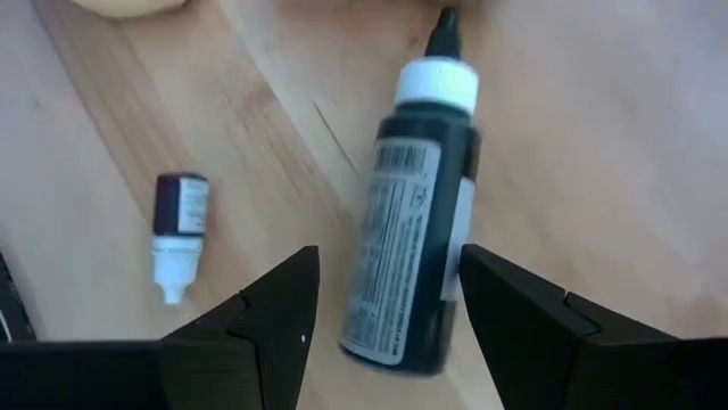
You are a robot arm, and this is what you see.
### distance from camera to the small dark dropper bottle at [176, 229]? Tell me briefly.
About 135 mm.

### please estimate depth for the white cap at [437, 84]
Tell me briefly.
Roughly 116 mm from the viewpoint.

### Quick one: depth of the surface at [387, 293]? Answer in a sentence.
That's 106 mm.

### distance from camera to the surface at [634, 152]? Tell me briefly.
Roughly 136 mm.

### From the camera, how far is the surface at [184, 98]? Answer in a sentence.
It's about 160 mm away.

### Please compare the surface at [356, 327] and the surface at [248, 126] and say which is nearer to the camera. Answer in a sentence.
That would be the surface at [356, 327].

